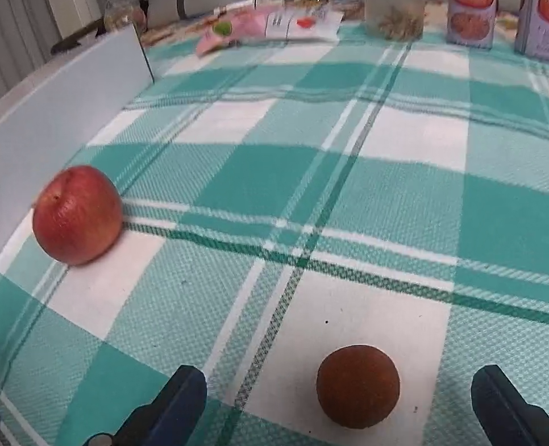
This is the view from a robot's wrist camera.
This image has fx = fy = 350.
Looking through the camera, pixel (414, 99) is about 27.8cm away.
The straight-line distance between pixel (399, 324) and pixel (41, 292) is 24.6cm.
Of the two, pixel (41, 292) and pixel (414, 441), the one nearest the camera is pixel (414, 441).
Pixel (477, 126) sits 23.6cm from the camera.
